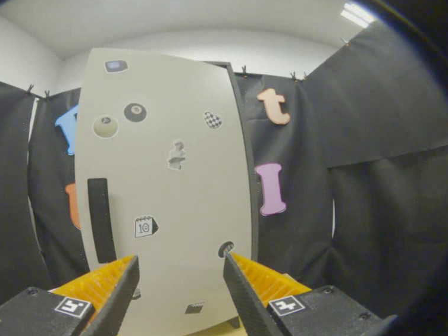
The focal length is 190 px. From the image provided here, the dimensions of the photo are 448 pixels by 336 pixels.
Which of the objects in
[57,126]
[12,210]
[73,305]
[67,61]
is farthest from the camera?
[67,61]

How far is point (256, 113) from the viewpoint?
968 mm

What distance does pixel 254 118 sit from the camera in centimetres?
96.1

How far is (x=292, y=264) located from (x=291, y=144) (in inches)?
27.71

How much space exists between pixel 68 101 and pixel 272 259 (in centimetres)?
148.0

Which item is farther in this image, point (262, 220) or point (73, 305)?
point (262, 220)

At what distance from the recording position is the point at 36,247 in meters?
0.576

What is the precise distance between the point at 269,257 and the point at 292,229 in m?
0.191

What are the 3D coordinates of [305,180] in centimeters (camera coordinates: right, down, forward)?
(42.4, 6.1, 94.4)

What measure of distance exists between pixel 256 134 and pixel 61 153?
990 millimetres

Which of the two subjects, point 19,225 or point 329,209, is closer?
point 19,225

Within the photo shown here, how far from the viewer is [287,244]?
88.6 centimetres

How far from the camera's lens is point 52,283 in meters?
0.565

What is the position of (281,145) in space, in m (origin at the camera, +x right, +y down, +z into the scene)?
(0.292, -0.131, 0.943)

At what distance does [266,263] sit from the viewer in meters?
0.860

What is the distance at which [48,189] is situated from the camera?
0.662 metres

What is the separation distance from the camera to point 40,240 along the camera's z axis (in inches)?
23.75
